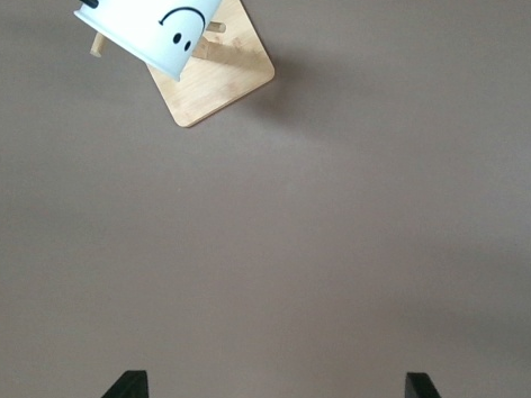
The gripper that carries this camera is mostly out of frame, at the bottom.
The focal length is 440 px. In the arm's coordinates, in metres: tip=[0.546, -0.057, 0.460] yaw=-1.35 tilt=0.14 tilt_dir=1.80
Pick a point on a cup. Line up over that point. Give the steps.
Cup: pixel (154, 3)
Where the gripper would land: (343, 244)
Error right in the image: about -0.124 m
Error up in the image: about 0.220 m
Image right, in the arm's axes = (cos(yaw), sin(yaw)) = (cos(-1.35), sin(-1.35)) = (0.219, -0.976)
Image up, in the arm's axes = (-sin(yaw), cos(yaw)) = (0.976, 0.219)
Move = error right * image right + error up * image up = -0.124 * (0.219, -0.976) + 0.220 * (0.976, 0.219) = (0.188, 0.169) m
New position = tip + move = (0.546, -0.057) + (0.188, 0.169) = (0.734, 0.112) m
Length of the move = sqrt(0.188^2 + 0.169^2) = 0.253 m
Lined up before moving (within 0.02 m)? 0.253 >= 0.02, so no
